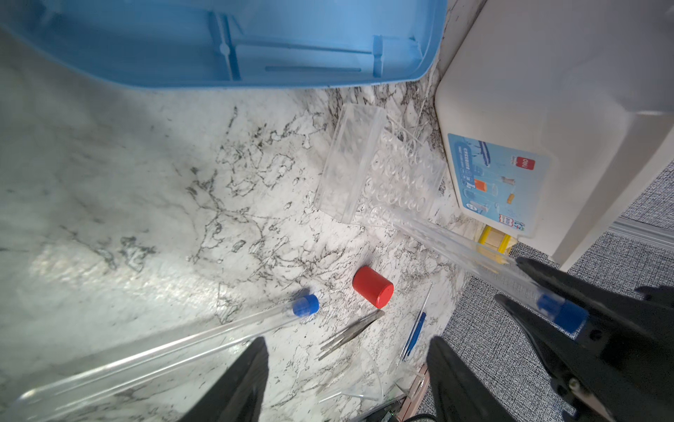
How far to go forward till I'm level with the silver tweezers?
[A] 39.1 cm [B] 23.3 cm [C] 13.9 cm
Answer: [C]
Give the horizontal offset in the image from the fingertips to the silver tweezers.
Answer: 0.7 cm to the right.
